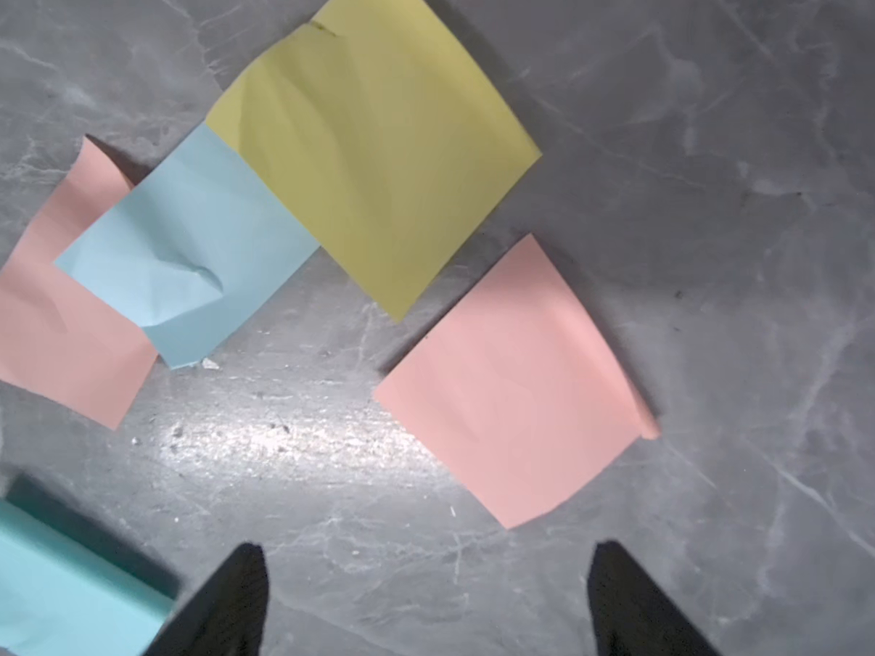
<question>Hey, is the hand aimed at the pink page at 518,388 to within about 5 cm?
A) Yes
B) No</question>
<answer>A</answer>
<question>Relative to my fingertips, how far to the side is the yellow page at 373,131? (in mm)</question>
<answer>Left 14 mm.</answer>
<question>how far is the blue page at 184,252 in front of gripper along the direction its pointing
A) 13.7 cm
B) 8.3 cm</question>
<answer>B</answer>
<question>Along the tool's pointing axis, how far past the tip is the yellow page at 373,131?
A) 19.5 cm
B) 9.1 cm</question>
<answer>B</answer>
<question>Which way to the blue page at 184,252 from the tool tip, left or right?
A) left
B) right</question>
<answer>A</answer>
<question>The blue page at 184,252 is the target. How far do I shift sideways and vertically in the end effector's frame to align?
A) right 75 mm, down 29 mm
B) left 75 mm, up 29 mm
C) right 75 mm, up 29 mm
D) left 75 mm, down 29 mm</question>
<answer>B</answer>
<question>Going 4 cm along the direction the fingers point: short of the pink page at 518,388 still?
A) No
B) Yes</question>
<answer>B</answer>
